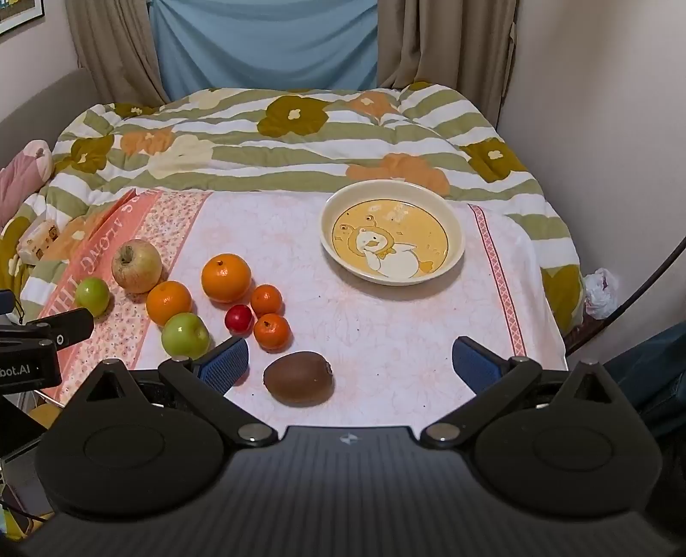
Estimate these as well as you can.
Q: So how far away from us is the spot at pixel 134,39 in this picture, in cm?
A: 98.1 cm
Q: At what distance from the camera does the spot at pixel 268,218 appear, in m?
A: 0.471 m
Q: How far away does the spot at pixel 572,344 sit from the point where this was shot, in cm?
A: 69.5 cm
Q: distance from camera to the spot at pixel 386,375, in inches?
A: 12.5 in
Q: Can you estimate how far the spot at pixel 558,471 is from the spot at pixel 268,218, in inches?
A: 18.6 in
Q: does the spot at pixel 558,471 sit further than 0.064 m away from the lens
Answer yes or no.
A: no
